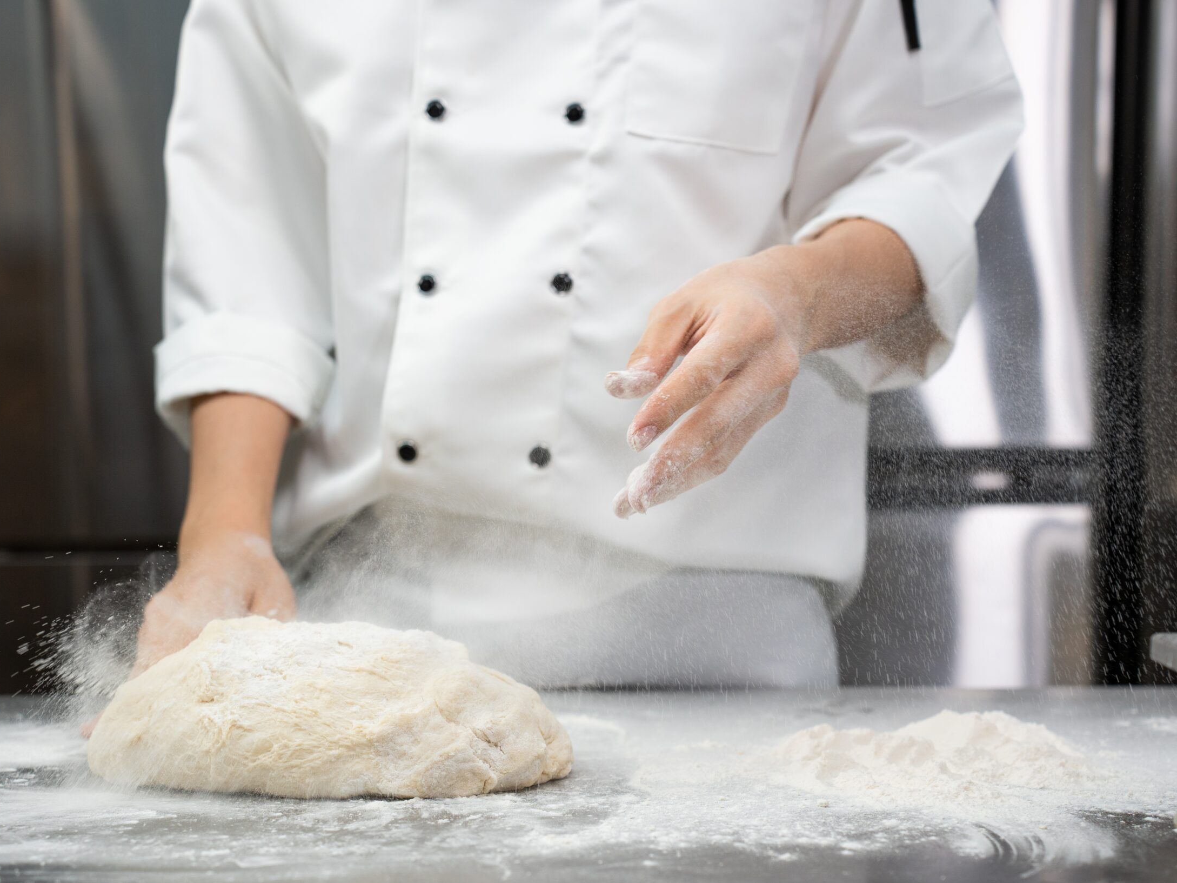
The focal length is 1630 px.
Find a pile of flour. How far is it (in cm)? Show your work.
Position in the image: (938, 761)
Endpoints: (777, 761), (1104, 775)
Size in the image = √((1104 − 777)² + (775 − 761)²) = 327 px
Real size ≈ 19.1 cm
Depth = focal length × real size ÷ size in the image = 1630 × 19.1 ÷ 327 = 95.2 cm
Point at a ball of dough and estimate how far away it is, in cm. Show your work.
Position in the image: (328, 716)
Endpoints: (104, 711), (564, 732)
Size in the image = √((564 − 104)² + (732 − 711)²) = 460 px
Real size ≈ 26.9 cm
Depth = focal length × real size ÷ size in the image = 1630 × 26.9 ÷ 460 = 95.3 cm
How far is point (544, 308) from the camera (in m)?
1.210
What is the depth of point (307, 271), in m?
1.343
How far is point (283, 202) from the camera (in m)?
1.342
